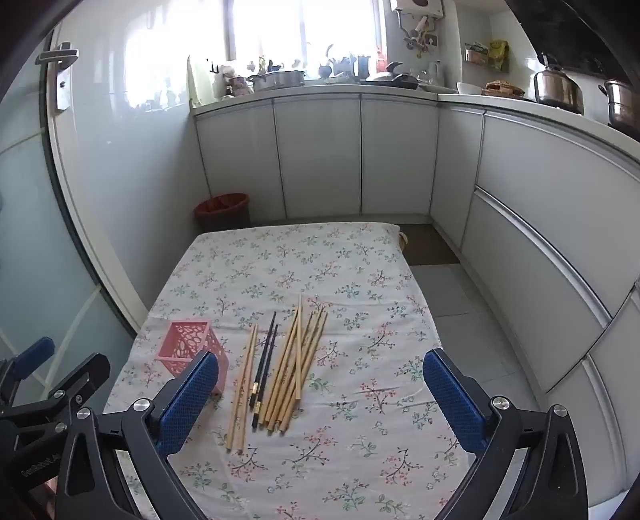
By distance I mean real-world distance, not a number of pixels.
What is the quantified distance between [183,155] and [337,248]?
0.834 m

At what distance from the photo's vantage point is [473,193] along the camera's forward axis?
0.811 meters

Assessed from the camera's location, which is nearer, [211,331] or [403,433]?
[403,433]

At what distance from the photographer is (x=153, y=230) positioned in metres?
0.707

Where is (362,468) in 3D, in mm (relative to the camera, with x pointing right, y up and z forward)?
(52, -236, 244)

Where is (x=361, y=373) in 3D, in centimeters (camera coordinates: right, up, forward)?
(6.2, -14.1, 35.9)

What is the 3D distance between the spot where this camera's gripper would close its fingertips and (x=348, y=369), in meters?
0.262

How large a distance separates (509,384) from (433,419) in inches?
21.74

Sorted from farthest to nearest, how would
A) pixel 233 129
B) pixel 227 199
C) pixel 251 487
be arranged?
pixel 227 199
pixel 233 129
pixel 251 487

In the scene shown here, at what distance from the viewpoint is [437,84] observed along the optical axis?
101.9 cm

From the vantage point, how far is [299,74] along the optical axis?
863 mm

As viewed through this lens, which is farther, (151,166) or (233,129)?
(233,129)

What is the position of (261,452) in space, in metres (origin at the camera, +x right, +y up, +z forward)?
(-0.080, -0.229, 0.267)

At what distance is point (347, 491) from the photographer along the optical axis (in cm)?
22.0

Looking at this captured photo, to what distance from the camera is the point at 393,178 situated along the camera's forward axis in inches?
45.16

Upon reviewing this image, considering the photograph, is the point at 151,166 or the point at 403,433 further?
the point at 151,166

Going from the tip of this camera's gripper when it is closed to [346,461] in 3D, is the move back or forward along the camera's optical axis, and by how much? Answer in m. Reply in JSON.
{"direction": "forward", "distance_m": 0.125}

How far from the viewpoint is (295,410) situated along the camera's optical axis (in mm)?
319

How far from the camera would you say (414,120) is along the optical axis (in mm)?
940

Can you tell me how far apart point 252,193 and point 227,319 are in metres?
0.907

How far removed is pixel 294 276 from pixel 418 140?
98.2 cm

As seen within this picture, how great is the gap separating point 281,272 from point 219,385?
0.974 ft

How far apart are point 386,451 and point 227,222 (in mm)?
987

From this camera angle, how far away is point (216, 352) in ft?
1.118

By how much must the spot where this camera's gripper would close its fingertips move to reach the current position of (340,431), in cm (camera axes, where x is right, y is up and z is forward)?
(2.4, -16.6, 16.1)

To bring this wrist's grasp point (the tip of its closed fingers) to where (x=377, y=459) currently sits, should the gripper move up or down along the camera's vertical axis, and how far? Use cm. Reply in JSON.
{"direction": "down", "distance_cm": 19.2}

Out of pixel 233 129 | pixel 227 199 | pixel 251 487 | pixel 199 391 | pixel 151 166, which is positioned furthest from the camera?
pixel 227 199
